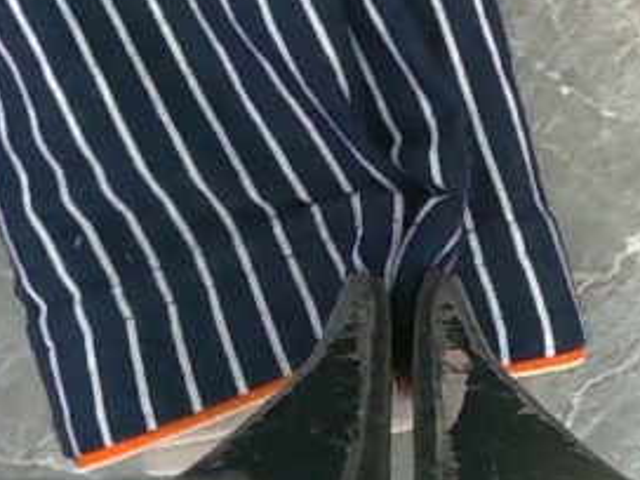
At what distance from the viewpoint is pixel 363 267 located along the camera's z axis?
162 millimetres

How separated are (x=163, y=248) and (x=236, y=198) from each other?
15 millimetres

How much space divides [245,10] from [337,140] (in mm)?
25

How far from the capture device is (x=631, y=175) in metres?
0.170

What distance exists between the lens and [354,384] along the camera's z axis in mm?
101

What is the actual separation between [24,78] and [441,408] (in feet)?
0.348

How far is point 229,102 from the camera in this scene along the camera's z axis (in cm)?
16.6

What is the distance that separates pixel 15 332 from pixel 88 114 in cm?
4.4

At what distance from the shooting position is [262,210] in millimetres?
166

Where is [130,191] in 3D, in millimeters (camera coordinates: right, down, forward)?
(-30, -8, 170)

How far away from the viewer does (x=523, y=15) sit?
0.168m

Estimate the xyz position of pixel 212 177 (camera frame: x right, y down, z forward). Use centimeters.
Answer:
(-1.7, -1.0, 16.7)

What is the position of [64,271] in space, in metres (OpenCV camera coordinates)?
(-0.041, 0.005, 0.172)

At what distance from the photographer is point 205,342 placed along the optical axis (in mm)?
168

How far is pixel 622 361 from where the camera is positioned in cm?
17.4

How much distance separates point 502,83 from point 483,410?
0.275ft

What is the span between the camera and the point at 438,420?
0.092m
